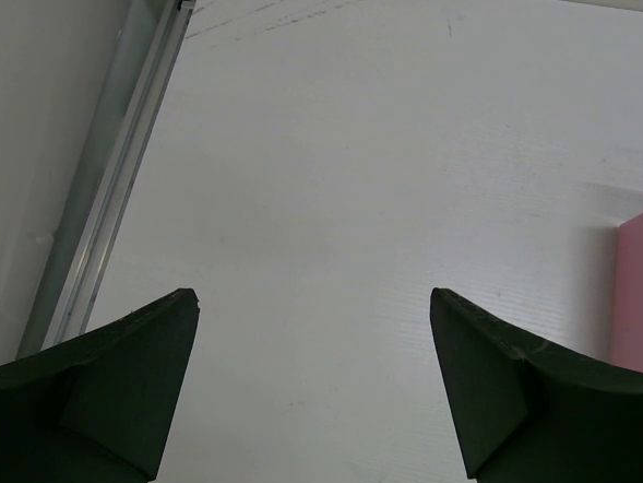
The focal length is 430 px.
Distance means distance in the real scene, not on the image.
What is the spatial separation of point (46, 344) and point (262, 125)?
31.1cm

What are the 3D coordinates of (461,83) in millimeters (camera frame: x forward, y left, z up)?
(460, -151, 170)

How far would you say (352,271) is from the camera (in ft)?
1.31

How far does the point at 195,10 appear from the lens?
49.7 cm

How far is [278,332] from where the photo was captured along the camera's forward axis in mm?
385

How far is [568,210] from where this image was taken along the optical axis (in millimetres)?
415

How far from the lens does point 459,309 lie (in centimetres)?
11.8

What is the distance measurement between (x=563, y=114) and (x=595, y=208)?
0.353ft

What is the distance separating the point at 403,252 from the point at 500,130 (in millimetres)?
171

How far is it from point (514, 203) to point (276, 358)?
0.896 ft

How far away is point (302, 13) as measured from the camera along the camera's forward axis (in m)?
0.49

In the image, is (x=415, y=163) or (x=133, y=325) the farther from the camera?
(x=415, y=163)

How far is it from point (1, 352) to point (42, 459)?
447 millimetres

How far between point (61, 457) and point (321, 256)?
1.097 ft

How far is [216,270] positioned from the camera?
1.324 ft

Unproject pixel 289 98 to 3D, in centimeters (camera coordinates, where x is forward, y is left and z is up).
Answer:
(45.9, 3.4, 15.2)

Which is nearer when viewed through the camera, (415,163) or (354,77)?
(415,163)

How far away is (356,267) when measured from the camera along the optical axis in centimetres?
40.2

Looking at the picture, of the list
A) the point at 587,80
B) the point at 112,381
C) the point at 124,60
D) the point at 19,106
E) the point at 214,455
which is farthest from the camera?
the point at 124,60

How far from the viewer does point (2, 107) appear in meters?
0.38

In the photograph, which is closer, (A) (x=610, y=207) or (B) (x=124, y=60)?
(A) (x=610, y=207)

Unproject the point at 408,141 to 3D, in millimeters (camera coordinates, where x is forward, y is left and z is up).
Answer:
(440, -90, 103)

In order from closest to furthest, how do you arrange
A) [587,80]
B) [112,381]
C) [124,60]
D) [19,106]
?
1. [112,381]
2. [19,106]
3. [587,80]
4. [124,60]
